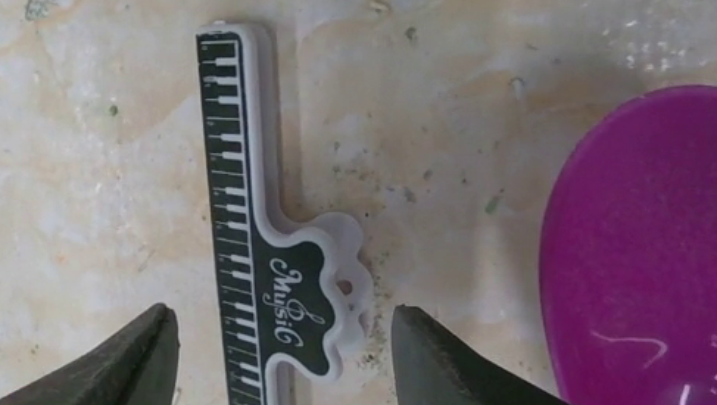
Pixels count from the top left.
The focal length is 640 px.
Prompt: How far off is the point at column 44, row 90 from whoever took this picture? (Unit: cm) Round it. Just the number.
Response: 19

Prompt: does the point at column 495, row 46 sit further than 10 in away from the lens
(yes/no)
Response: no

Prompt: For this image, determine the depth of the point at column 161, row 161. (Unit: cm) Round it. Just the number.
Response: 19

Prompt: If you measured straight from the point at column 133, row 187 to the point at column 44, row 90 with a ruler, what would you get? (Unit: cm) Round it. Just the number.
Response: 4

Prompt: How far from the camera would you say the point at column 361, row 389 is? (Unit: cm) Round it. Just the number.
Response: 20

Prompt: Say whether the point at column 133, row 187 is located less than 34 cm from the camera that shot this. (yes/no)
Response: yes

